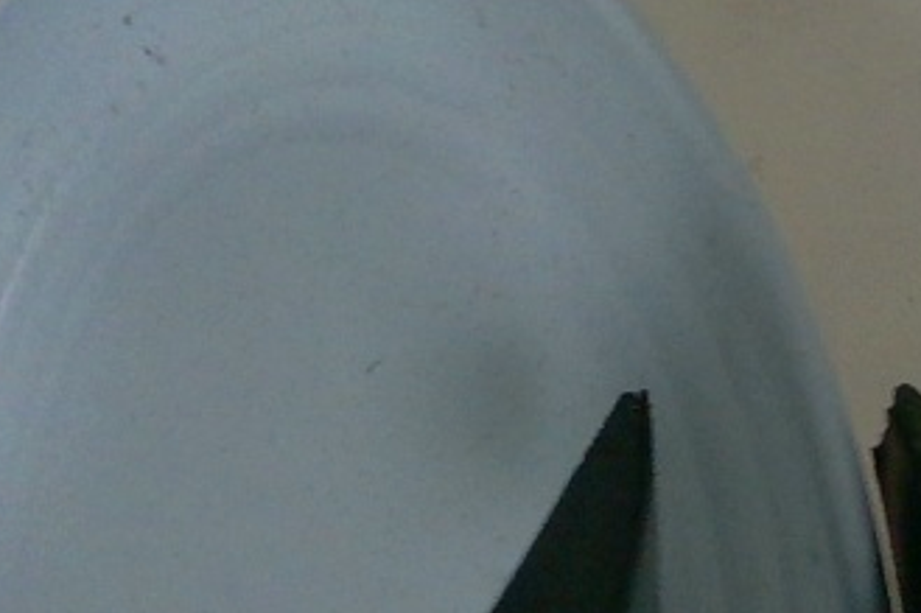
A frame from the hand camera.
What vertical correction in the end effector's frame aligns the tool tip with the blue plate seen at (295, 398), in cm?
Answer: It's 3.7 centimetres down in the gripper's frame.
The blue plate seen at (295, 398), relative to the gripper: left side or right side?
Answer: From what I can see, left.
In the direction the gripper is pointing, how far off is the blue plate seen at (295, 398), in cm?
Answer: Roughly 4.3 centimetres ahead of the tips.
